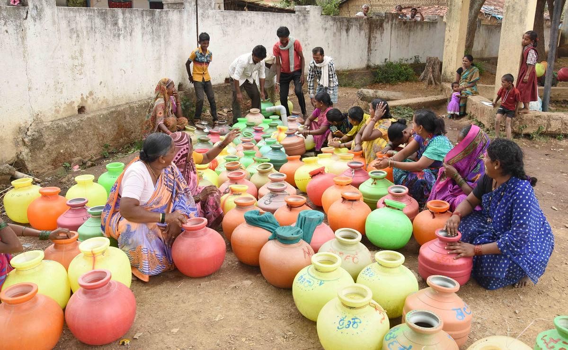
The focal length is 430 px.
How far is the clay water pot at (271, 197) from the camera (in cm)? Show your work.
Endpoints: (283, 182), (265, 211)
True size ≈ 31.2 cm
Size in the image = √((283 − 265)² + (211 − 182)²) = 34 px
Depth = focal length × true size / size in the image = 430 × 31.2 / 34 = 394.6 cm
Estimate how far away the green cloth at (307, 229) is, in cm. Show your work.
Endpoints: (320, 211), (303, 240)
True size ≈ 26.0 cm
Size in the image = √((320 − 303)² + (240 − 211)²) = 34 px
Depth = focal length × true size / size in the image = 430 × 26.0 / 34 = 328.8 cm
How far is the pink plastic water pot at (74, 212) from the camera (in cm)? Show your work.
Endpoints: (73, 198), (73, 231)
True size ≈ 27.7 cm
Size in the image = 231 − 198 = 33 px
Depth = focal length × true size / size in the image = 430 × 27.7 / 33 = 360.9 cm
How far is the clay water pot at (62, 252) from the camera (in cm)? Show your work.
Endpoints: (76, 231), (55, 261)
True size ≈ 25.7 cm
Size in the image = √((76 − 55)² + (261 − 231)²) = 37 px
Depth = focal length × true size / size in the image = 430 × 25.7 / 37 = 298.7 cm
